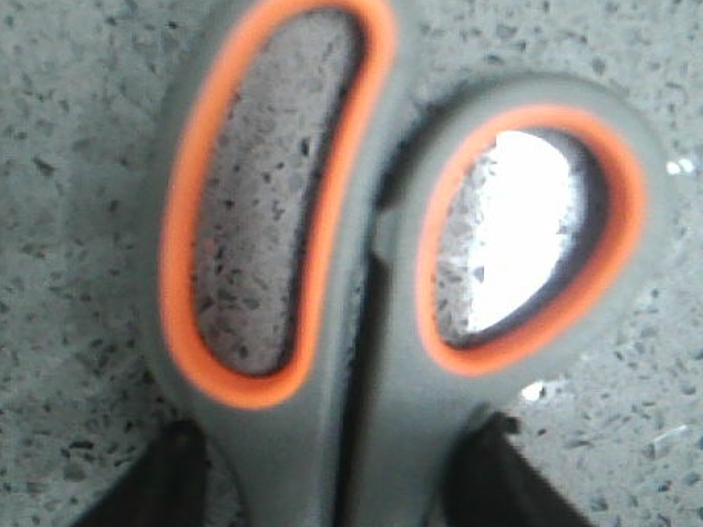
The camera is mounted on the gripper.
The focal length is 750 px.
lens-to-surface at x=256, y=389 distance (centimeters) = 12
distance from camera to the surface at x=81, y=299 (centimeters) = 12
the surface at x=656, y=409 range from camera (centimeters) = 13
